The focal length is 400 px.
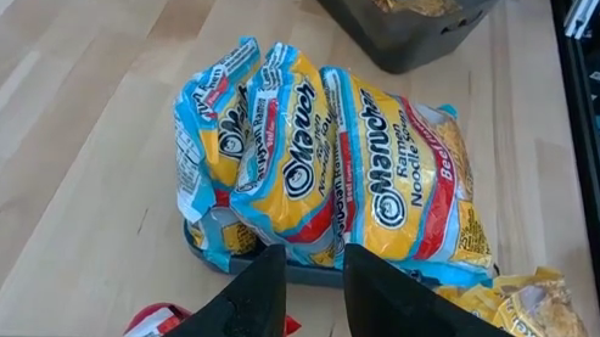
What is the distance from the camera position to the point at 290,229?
0.670 ft

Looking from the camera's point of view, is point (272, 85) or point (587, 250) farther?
point (587, 250)

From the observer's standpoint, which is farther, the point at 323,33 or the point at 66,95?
the point at 323,33

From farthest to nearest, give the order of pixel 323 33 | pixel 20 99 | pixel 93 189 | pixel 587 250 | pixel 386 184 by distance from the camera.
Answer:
1. pixel 323 33
2. pixel 587 250
3. pixel 20 99
4. pixel 93 189
5. pixel 386 184

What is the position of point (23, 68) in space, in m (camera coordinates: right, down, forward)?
(-0.259, -0.094, 0.357)

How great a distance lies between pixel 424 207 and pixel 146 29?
339 mm

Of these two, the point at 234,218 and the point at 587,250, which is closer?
the point at 234,218

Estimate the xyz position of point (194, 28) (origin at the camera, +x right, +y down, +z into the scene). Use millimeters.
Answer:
(-114, -150, 425)

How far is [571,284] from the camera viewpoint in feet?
1.18

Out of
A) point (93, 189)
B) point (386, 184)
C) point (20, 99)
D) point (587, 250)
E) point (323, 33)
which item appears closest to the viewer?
point (386, 184)

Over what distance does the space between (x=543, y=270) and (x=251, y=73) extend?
0.27 metres

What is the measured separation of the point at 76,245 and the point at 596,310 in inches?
17.34

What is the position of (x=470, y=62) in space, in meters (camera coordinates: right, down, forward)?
(0.201, -0.125, 0.484)

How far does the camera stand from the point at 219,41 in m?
0.42

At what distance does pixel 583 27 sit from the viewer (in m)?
0.55

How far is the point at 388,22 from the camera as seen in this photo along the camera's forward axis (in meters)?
0.40

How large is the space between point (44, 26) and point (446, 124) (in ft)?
1.28

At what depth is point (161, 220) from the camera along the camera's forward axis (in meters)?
0.31

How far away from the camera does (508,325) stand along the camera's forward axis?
0.29m

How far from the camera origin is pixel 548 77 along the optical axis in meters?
0.50

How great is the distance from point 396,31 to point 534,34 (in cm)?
25.7

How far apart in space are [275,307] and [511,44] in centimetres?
55.2

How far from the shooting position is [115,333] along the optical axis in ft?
0.86
